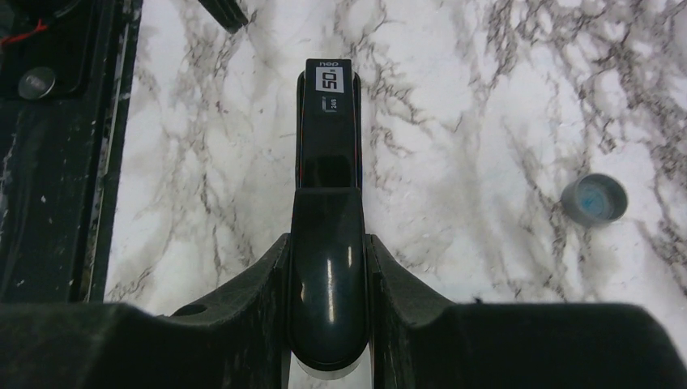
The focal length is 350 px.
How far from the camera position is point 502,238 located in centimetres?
22.8

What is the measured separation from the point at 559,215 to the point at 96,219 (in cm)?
32.5

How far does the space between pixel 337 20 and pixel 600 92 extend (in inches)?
8.17

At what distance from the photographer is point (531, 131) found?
9.77 inches

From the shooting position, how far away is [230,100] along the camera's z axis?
10.76 inches

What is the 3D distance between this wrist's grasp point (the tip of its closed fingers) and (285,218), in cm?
10.0

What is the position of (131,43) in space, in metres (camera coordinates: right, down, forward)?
(-0.183, -0.131, 0.297)

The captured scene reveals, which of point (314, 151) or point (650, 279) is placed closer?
point (314, 151)

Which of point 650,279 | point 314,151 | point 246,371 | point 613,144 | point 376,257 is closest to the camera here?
point 246,371

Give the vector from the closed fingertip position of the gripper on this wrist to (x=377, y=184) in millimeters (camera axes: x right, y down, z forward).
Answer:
(28, -27, 96)

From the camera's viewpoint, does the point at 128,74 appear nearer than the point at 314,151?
No

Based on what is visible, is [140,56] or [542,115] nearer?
[542,115]

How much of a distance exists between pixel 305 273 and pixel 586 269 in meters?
0.194

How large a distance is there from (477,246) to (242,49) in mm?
236

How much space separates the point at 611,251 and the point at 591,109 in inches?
4.03

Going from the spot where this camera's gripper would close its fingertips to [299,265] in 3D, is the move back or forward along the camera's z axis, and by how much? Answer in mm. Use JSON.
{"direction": "back", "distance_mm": 30}

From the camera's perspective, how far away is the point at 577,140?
0.244 m

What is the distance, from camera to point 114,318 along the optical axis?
0.033 metres

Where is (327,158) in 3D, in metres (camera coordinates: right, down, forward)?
(-0.007, -0.016, 0.146)

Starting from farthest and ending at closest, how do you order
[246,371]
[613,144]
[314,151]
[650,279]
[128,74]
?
1. [128,74]
2. [613,144]
3. [650,279]
4. [314,151]
5. [246,371]

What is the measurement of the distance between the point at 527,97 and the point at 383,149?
11.3 cm

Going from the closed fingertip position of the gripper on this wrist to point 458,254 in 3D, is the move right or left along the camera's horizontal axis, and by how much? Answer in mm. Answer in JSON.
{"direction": "right", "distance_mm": 78}

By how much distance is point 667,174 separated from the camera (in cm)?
23.3

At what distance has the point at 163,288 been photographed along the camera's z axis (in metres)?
0.234

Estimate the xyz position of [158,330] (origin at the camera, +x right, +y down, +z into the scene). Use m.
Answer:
(-0.021, 0.015, 0.039)

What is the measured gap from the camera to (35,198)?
0.851 feet

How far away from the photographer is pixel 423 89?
0.264 metres
